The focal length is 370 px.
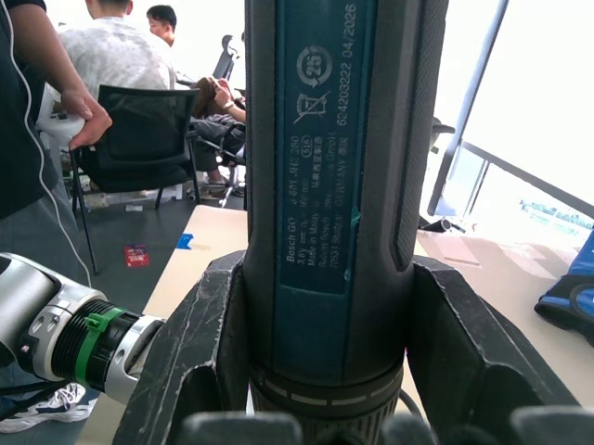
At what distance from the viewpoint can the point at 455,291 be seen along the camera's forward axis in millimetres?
69

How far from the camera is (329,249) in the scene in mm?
66

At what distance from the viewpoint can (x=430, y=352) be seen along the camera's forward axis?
0.235ft

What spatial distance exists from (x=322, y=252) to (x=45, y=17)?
80.8 centimetres

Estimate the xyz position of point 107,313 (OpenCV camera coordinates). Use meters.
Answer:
(-0.133, 0.064, 0.252)

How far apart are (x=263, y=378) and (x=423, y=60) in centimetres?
7.0

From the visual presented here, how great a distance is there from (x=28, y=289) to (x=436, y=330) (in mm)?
273

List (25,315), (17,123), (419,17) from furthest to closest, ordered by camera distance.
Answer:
(17,123) > (25,315) > (419,17)

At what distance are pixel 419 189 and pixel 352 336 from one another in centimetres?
3.1

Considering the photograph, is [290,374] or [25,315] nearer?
[290,374]

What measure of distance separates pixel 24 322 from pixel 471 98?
153.2 cm

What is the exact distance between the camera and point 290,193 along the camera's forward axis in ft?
0.214

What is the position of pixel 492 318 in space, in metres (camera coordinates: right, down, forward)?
(0.033, 0.017, 0.063)

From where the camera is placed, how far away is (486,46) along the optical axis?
1.329 metres

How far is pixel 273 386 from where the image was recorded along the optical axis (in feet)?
0.260

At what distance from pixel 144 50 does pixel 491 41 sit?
130.8 cm

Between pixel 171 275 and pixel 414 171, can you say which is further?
pixel 171 275

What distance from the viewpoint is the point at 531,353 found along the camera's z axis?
5.8 centimetres

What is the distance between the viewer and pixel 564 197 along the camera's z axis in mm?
985

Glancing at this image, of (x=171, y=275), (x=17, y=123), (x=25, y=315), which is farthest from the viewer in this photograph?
(x=17, y=123)

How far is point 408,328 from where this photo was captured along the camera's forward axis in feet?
0.262

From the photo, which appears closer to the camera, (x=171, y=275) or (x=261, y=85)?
(x=261, y=85)

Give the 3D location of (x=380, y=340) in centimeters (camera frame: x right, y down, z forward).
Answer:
(1.6, 2.4, 7.3)
